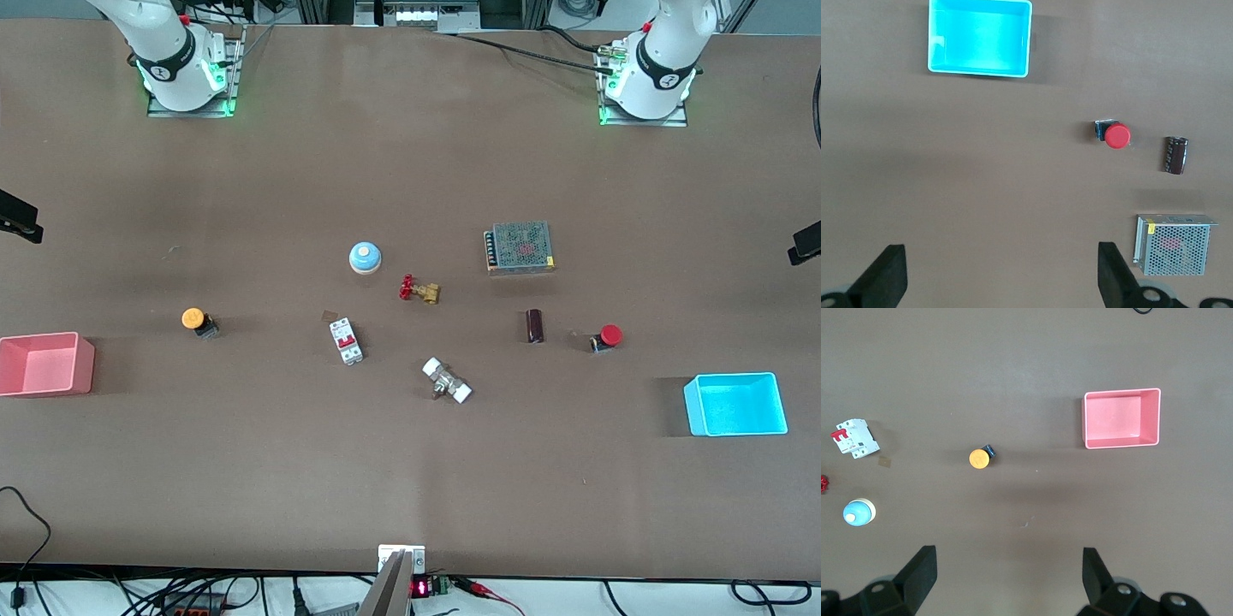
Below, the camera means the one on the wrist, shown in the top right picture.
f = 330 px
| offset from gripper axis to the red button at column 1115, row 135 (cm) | right by 14.5 and up by 2.3 |
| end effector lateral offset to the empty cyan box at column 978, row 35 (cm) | left by 6.5 |
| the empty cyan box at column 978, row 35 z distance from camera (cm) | 52.9 |
